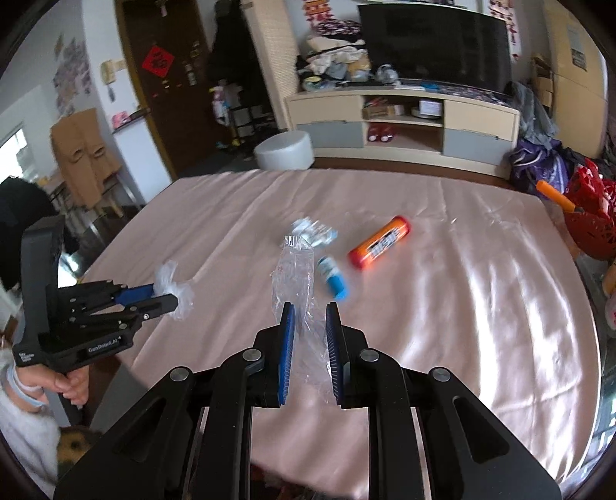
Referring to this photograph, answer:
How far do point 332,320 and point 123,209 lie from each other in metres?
2.306

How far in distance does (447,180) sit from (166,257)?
0.573m

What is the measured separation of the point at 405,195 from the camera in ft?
1.294

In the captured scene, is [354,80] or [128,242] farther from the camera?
[354,80]

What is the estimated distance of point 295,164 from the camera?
1254 millimetres

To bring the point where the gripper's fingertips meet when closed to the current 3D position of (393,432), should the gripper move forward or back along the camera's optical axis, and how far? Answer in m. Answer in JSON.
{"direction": "back", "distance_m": 0.088}

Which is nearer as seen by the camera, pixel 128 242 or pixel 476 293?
pixel 476 293

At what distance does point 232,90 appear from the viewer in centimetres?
173.0

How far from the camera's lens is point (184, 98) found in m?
1.721

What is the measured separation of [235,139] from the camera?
2.041m

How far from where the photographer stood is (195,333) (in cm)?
26.5

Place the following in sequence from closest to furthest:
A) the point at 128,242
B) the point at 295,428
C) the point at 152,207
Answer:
the point at 295,428, the point at 128,242, the point at 152,207

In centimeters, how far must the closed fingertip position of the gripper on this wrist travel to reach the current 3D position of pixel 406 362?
13.6

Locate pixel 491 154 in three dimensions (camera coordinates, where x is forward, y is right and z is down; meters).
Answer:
(1.006, 1.098, -0.593)

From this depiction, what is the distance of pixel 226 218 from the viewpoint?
442mm

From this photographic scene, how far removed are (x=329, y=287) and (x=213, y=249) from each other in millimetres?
214

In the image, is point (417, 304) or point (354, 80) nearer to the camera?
point (417, 304)

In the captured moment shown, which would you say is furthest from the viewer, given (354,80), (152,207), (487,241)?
(354,80)

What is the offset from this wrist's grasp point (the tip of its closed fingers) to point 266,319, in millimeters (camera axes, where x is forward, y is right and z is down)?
(137, -48, 41)

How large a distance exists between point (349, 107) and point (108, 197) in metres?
2.162

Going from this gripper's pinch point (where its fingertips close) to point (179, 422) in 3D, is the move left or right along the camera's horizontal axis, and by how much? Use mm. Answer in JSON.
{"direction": "left", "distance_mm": 35}

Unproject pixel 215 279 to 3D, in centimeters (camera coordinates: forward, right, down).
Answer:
(32.8, -13.4, 3.9)

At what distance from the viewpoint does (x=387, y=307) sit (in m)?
0.248

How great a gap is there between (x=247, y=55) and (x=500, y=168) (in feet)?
6.750

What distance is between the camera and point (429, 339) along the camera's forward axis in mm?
208

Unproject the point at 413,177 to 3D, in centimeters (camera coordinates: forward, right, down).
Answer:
(43.4, 21.7, -15.4)

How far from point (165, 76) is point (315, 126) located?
1.594 metres
